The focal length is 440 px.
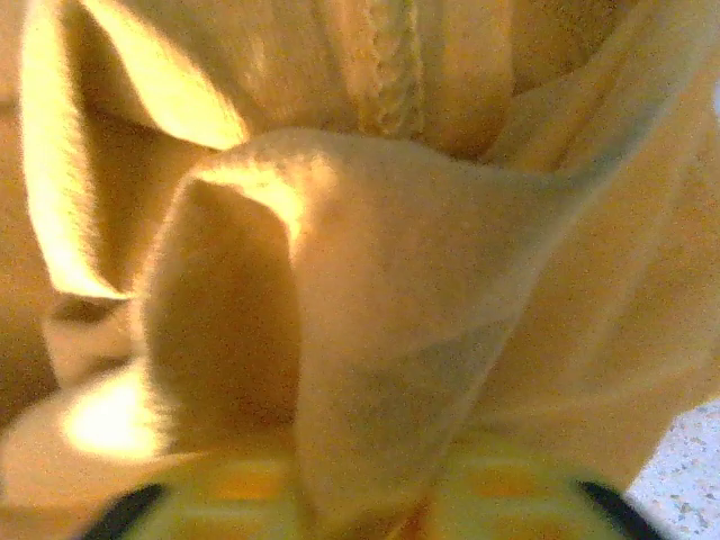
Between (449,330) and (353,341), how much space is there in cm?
1.4

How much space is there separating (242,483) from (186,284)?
0.107ft

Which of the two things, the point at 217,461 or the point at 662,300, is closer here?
the point at 217,461

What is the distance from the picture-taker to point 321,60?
7.6cm

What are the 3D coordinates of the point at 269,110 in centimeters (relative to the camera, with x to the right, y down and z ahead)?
(-1.6, -2.9, 7.8)

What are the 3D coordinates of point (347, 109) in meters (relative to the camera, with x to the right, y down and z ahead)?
(-0.003, -0.030, 0.079)

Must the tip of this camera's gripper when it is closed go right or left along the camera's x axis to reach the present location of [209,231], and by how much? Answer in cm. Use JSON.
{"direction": "left", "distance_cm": 2.6}

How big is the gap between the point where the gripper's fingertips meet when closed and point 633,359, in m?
0.06

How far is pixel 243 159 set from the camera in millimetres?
67

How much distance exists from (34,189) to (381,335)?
7.2 cm

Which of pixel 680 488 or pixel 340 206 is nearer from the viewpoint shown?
pixel 340 206

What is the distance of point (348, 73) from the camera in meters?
0.08

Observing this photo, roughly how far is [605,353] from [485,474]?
4.5 centimetres

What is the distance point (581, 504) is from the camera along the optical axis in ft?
0.19

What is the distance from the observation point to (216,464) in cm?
7.1

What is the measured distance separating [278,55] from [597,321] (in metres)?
0.08

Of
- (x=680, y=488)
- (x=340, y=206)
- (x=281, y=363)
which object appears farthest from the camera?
(x=680, y=488)

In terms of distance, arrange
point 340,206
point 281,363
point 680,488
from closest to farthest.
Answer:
point 340,206 < point 281,363 < point 680,488

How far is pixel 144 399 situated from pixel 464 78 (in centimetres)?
8.1

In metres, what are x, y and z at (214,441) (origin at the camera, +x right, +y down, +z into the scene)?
(-0.029, 0.033, 0.085)

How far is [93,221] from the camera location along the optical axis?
0.279 feet

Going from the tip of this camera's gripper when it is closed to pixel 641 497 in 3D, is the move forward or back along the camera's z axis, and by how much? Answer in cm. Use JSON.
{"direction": "forward", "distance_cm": 3.7}

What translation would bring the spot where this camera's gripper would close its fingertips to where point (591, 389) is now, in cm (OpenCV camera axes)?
(4.8, -1.0, 0.2)

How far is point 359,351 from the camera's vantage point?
62mm

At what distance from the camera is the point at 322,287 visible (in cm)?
6.4

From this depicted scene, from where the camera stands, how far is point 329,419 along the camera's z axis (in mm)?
64

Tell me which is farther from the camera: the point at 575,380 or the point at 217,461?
the point at 575,380
